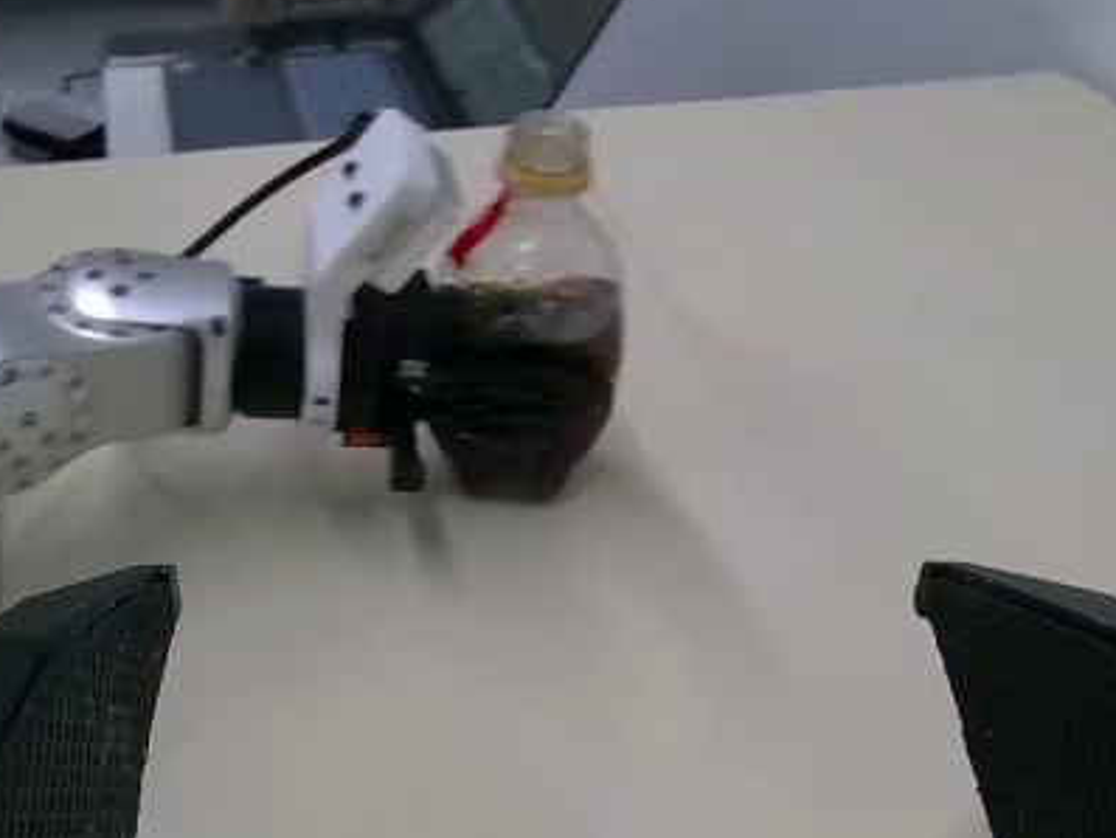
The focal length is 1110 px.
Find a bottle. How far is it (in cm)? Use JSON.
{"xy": [538, 268], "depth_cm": 39.2}
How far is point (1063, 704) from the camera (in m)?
0.081
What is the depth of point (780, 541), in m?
0.436
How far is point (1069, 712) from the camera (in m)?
0.080
